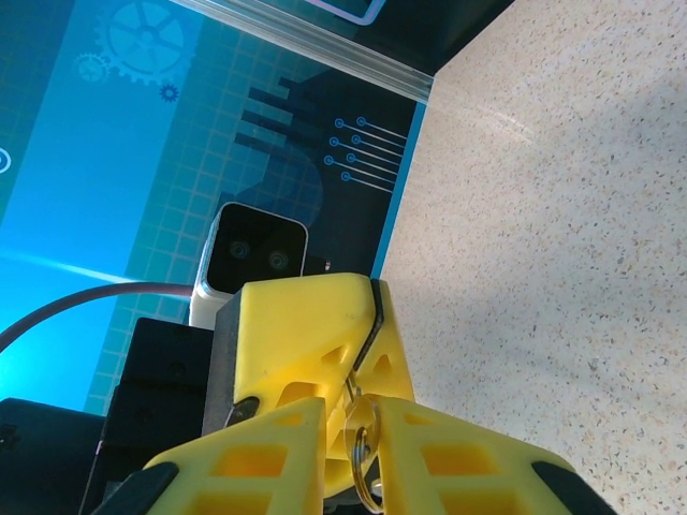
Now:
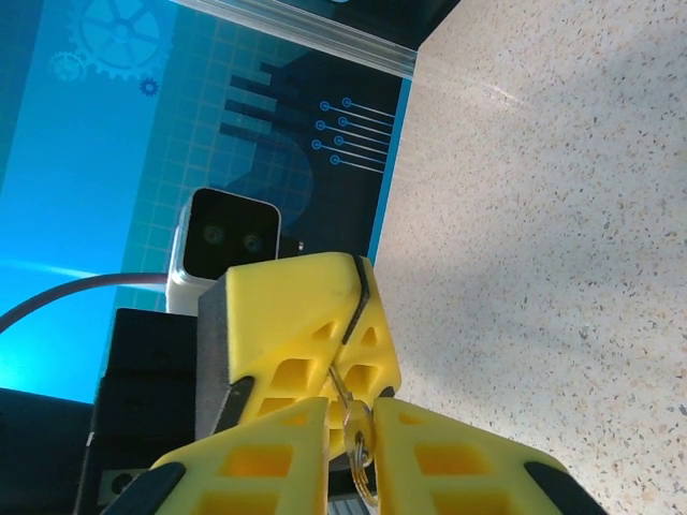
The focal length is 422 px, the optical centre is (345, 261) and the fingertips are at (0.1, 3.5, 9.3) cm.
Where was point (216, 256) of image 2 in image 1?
[239, 271]
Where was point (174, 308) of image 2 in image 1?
[196, 321]
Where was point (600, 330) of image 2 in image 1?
[610, 363]
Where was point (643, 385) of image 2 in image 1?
[653, 421]
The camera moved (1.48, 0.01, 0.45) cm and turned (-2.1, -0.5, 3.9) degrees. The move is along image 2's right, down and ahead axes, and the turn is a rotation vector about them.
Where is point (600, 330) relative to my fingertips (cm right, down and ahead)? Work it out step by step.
Same point in image 1: (610, 363)
Lens distortion: small
With the camera's turn undone = (610, 363) rotated by (2.1, 0.5, -3.9) degrees = (619, 329)
Parallax in x = 619 - 600 = 19 px
Pixels from centre = 619 - 345 = 274 px
Depth = (focal length * move right - pixels from centre * move ahead) / parallax = (422 * 1.48 - 274 * 0.45) / 19 = (624.56 - 123.3) / 19 = 501.26 / 19 = 26.4 cm
Right of the camera ~ 16.2 cm
Down from the camera ~ 4.4 cm
Offset = (right, down, depth) - fingertips = (16.2, 4.4, 26.4) - (0.1, 3.5, 9.3) = (16.1, 0.9, 17.1) cm
Between the fingers? no
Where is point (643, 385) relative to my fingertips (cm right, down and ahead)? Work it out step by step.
Same point in image 1: (653, 421)
Lens distortion: small
With the camera's turn undone = (653, 421) rotated by (2.1, 0.5, -3.9) degrees = (664, 383)
Parallax in x = 664 - 643 = 21 px
Pixels from centre = 664 - 345 = 319 px
Depth = (focal length * move right - pixels from centre * move ahead) / parallax = (422 * 1.48 - 319 * 0.45) / 21 = (624.56 - 143.55) / 21 = 481.01 / 21 = 22.9 cm
Right of the camera ~ 16.4 cm
Down from the camera ~ 6.8 cm
Offset = (right, down, depth) - fingertips = (16.4, 6.8, 22.9) - (0.1, 3.5, 9.3) = (16.3, 3.3, 13.6) cm
Between the fingers? no
